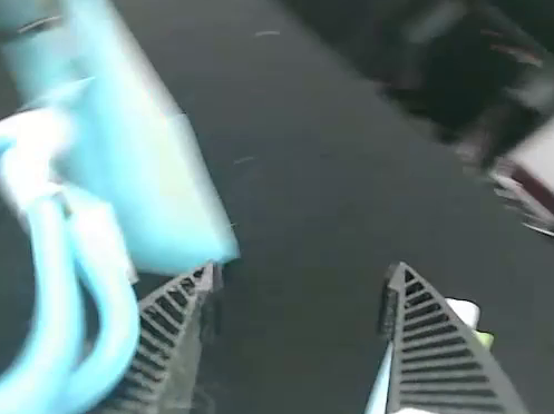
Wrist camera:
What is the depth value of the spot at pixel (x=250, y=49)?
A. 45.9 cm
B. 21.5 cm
A. 45.9 cm
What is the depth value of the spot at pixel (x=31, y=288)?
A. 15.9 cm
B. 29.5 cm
B. 29.5 cm
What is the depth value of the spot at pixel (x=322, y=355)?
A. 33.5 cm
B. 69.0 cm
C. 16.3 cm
A. 33.5 cm
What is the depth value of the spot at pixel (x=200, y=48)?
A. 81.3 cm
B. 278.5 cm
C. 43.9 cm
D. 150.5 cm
C. 43.9 cm
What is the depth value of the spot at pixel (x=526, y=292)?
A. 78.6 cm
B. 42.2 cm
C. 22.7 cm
B. 42.2 cm
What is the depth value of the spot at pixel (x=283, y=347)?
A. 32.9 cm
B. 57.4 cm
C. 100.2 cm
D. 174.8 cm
A. 32.9 cm
